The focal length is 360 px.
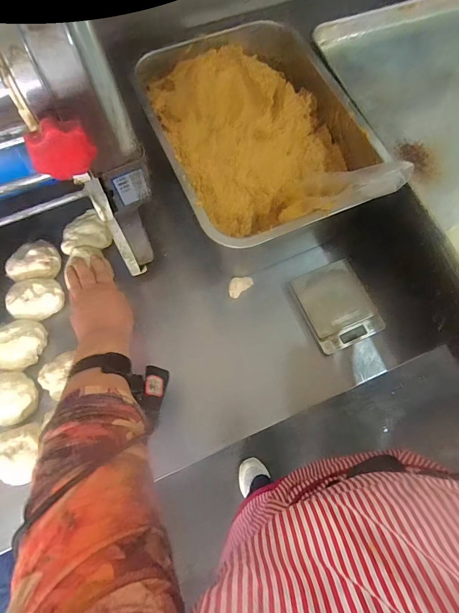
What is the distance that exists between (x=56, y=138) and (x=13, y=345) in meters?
0.340

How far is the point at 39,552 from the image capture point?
228 millimetres

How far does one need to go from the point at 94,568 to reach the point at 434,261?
0.494m

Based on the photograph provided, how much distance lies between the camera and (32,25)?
0.227m

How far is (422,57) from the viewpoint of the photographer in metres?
0.595

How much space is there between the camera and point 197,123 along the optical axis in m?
0.496

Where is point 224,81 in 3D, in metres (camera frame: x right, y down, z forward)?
(-0.007, -0.319, 0.505)

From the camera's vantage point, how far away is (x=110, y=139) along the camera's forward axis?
0.997ft

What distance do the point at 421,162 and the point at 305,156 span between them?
171 mm

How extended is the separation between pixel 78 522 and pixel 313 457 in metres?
1.127

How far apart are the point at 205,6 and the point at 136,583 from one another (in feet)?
3.317

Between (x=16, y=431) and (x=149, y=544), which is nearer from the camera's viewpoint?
(x=149, y=544)

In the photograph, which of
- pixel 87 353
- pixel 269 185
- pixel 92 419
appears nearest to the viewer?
pixel 92 419

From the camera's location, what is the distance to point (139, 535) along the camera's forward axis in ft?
0.798

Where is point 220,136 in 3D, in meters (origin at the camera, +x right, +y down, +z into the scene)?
(-0.012, -0.230, 0.480)

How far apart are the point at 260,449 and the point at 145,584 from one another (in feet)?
3.673

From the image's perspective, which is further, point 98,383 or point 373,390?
point 373,390

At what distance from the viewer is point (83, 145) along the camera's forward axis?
251mm

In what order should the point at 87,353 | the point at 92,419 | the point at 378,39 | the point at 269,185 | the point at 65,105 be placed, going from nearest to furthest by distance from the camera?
the point at 65,105, the point at 92,419, the point at 87,353, the point at 269,185, the point at 378,39

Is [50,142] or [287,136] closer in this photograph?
[50,142]

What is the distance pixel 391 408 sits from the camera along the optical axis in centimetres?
123.8

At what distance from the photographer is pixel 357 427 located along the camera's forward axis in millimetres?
1283

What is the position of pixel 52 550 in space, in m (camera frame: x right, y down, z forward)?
(-0.112, 0.154, 0.224)
